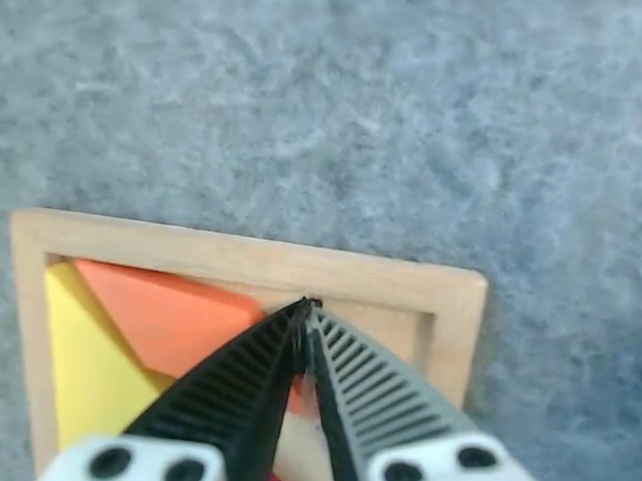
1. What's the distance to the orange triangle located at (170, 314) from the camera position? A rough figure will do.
about 13 centimetres
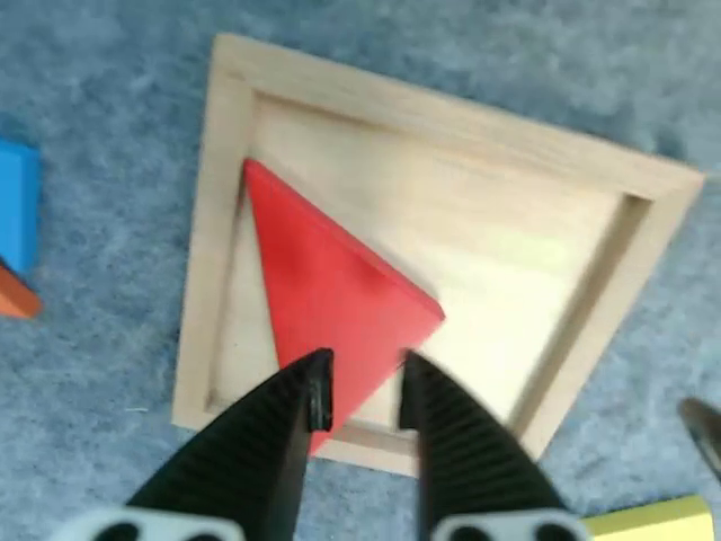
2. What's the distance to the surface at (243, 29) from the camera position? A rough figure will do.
about 12 centimetres
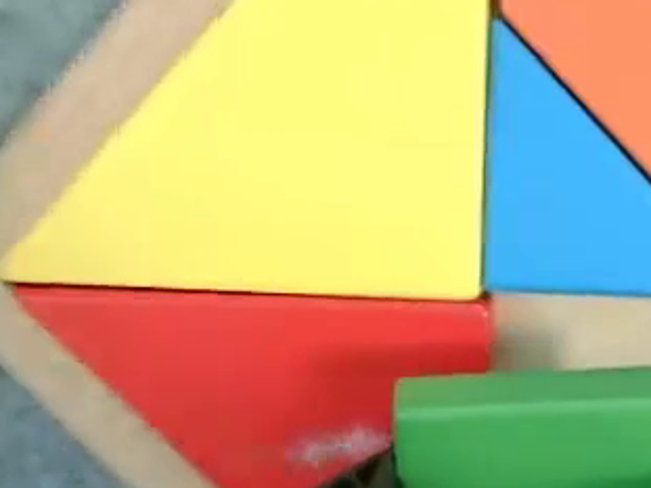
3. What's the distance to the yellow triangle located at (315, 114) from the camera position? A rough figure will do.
about 13 centimetres
